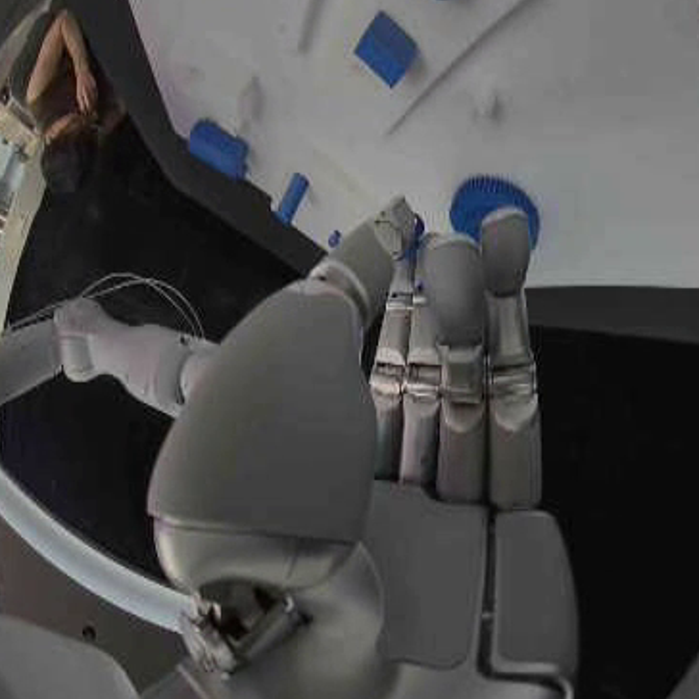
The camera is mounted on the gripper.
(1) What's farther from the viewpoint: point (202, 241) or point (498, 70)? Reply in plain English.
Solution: Point (202, 241) is farther.
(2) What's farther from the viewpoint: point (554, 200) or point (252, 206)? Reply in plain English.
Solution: Point (252, 206) is farther.
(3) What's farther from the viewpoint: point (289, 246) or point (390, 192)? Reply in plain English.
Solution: Point (289, 246) is farther.
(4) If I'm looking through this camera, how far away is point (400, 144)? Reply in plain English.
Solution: Close to 0.143 m.
